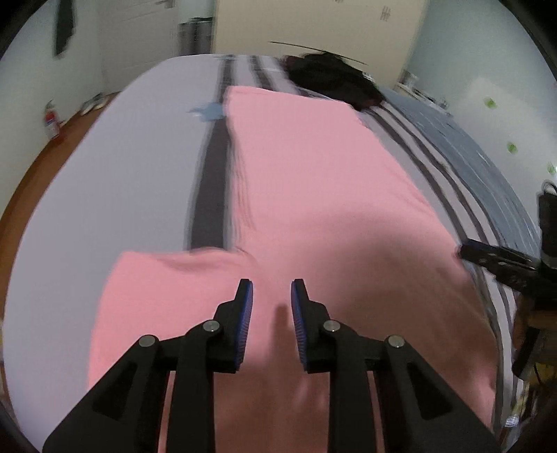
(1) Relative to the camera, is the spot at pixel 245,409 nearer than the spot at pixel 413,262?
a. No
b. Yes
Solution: b.
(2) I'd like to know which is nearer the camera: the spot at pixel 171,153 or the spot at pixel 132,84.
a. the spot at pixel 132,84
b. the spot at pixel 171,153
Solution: b.
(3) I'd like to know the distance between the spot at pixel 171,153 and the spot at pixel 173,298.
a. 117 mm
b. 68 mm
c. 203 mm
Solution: c.
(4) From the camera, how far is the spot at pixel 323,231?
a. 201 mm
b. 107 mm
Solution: a.
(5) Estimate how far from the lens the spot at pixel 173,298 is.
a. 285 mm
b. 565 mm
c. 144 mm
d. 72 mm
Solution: c.
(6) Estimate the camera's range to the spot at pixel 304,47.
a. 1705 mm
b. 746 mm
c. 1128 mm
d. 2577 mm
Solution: c.
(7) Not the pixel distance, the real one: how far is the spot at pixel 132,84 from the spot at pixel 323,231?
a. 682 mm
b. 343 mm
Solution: a.
